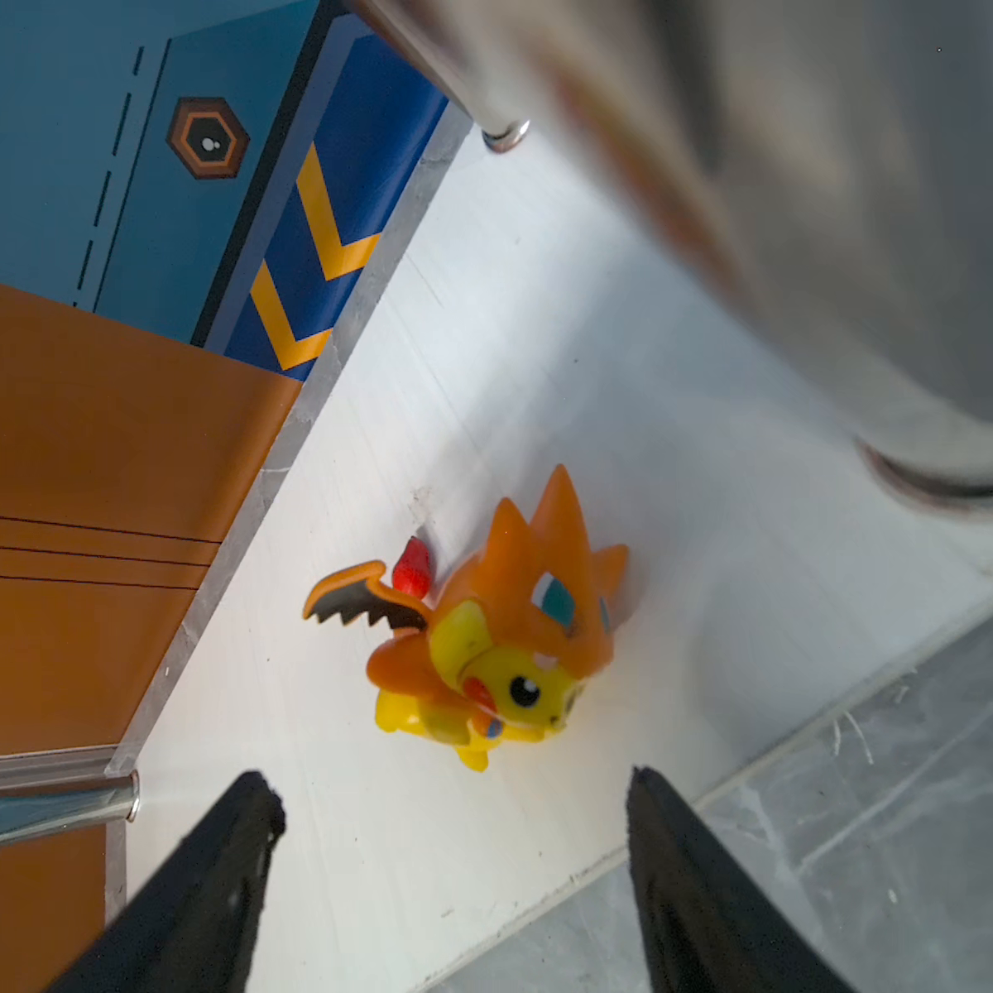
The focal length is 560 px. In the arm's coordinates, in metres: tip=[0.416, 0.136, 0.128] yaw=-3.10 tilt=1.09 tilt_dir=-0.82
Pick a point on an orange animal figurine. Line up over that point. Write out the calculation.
Orange animal figurine: pixel (484, 667)
Going straight down, the gripper lands at: (612, 759)
Gap right in the picture: about -0.002 m
Gap up in the picture: about 0.019 m
Picture right, in the arm's axes = (cos(yaw), sin(yaw)) = (cos(-3.10), sin(-3.10)) = (-0.999, -0.042)
Picture up, in the arm's axes = (-sin(yaw), cos(yaw)) = (0.042, -0.999)
Move = gap right * picture right + gap up * picture up = -0.002 * (-0.999, -0.042) + 0.019 * (0.042, -0.999) = (0.003, -0.019) m
Target = tip + move = (0.416, 0.136) + (0.003, -0.019) = (0.419, 0.117) m
Distance to move = sqrt(0.003^2 + (-0.019)^2) = 0.019 m
Lined up before moving (within 0.02 m)? 0.019 < 0.02, so yes
